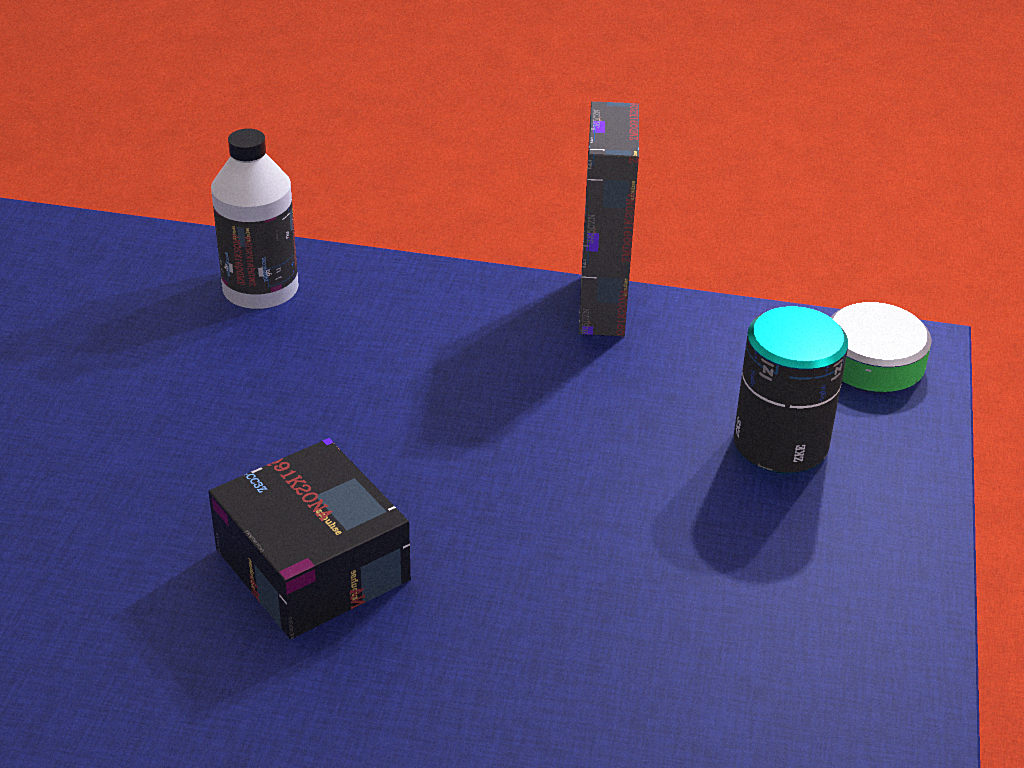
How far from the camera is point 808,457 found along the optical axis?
125.0 cm

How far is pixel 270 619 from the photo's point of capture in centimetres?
113.6

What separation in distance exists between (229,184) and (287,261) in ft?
0.289

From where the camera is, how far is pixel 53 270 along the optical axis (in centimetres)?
145.0

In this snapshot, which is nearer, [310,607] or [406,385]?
[310,607]

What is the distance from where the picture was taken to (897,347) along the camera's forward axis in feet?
4.363

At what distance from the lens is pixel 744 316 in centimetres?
141.7

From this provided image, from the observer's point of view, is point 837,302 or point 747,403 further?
point 837,302

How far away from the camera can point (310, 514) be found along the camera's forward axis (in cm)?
113.3

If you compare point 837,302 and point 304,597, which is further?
point 837,302

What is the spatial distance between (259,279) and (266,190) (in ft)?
0.273

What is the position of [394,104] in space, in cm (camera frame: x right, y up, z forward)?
(-23.0, 54.8, 323.9)

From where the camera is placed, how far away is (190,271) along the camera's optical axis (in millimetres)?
1453

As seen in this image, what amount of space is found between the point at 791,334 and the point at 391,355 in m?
0.340

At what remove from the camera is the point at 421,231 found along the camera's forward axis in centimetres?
289.7

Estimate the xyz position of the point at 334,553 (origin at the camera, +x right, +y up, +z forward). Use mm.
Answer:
(-119, -113, 1104)

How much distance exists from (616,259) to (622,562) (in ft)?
0.911
